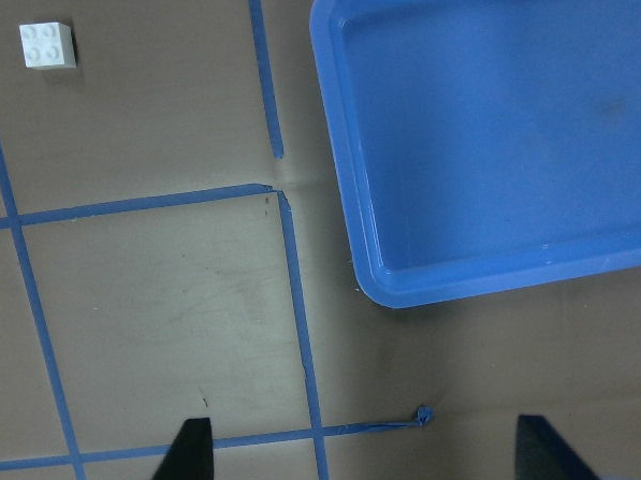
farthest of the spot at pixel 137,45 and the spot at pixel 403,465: The spot at pixel 403,465
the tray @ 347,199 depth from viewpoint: 15.7 inches
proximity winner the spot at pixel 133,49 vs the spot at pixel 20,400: The spot at pixel 133,49
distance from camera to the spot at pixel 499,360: 18.1 inches
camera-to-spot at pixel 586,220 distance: 16.9 inches
